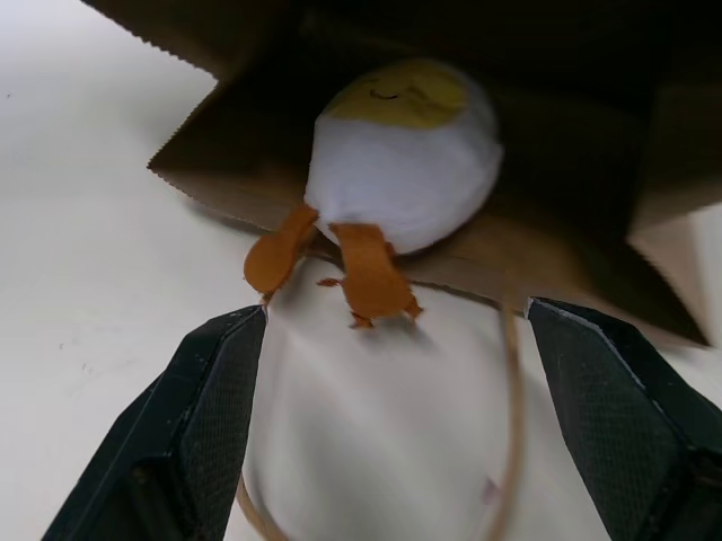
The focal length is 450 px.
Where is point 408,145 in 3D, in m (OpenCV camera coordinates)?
(0.017, -0.040, 0.143)

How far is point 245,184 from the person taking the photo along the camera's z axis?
0.167 metres

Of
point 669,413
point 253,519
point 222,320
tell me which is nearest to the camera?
point 669,413

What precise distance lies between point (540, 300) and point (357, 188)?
0.067 meters

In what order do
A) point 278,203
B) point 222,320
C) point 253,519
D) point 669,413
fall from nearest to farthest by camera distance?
point 669,413, point 222,320, point 253,519, point 278,203

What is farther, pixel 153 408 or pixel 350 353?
pixel 350 353

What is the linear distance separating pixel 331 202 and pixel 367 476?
8.3 cm

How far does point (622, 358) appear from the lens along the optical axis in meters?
0.069

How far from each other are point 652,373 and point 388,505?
8.2 cm

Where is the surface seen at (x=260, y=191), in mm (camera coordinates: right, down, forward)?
(-36, -30, 167)

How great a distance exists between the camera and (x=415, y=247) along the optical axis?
5.75 inches

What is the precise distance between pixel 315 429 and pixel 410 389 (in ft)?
0.103

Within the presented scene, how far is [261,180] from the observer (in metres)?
0.168

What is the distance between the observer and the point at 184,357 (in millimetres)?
72

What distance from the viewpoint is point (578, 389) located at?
0.080 metres

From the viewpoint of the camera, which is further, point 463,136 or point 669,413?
point 463,136

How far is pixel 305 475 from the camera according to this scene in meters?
0.125

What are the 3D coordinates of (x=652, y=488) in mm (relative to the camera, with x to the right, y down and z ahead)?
(41, 30, 61)

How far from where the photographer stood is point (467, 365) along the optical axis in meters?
0.143

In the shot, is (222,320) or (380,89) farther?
(380,89)

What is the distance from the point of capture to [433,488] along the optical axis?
0.404ft

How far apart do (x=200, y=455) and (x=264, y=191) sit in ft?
0.386

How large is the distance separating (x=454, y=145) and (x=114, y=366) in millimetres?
131
